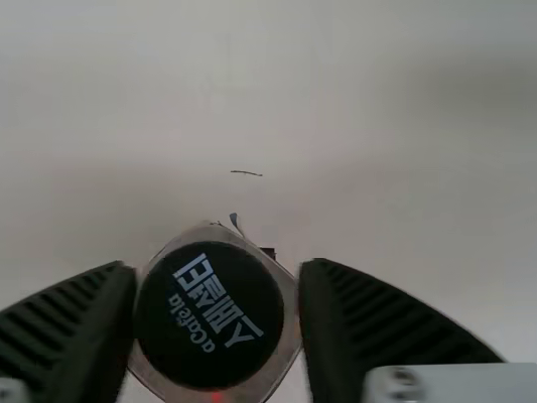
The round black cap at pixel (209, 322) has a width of 4 centimeters.
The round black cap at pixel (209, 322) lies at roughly 11 centimeters from the camera.
